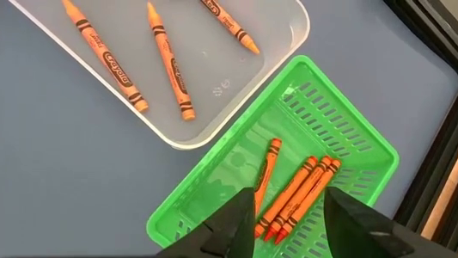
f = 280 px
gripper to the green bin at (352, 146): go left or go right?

right

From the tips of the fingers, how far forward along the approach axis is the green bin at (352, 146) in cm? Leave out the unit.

12.6

